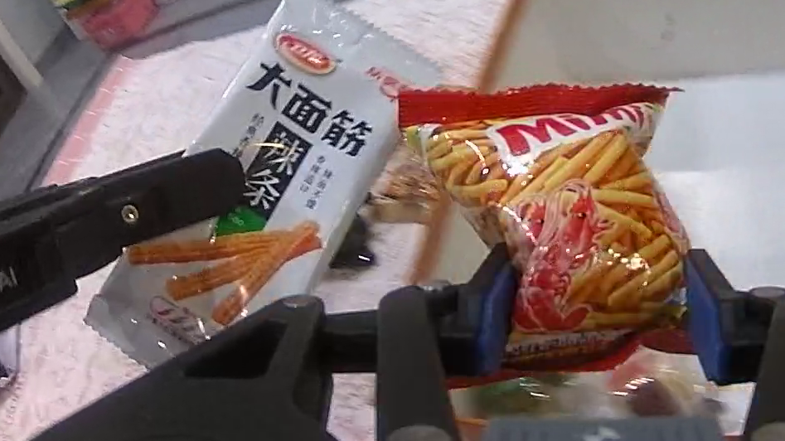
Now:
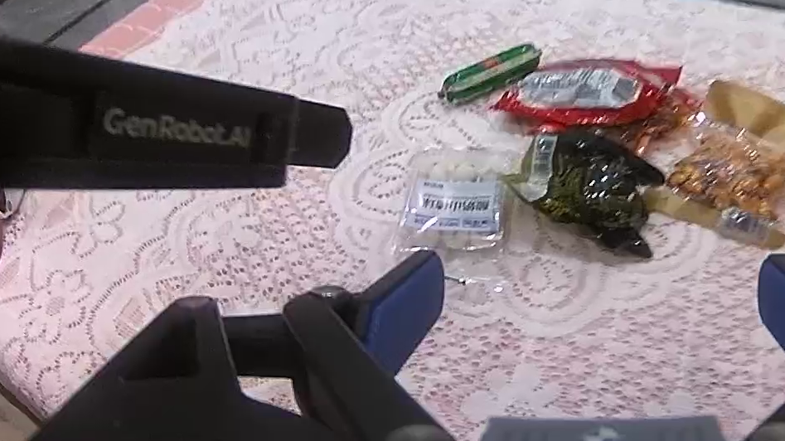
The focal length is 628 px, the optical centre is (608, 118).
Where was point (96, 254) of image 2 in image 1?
[67, 386]
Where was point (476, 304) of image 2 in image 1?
hidden
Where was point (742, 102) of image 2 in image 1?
hidden
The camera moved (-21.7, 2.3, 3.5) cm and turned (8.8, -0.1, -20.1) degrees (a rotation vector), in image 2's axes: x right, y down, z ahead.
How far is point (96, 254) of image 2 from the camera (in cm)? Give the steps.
Match in image 1: (67, 386)
Lens distortion: too large to triangulate
Depth ≈ 30.1 cm
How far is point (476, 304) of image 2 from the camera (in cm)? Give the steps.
Match in image 1: hidden, so can't triangulate
Depth ≈ 31.4 cm
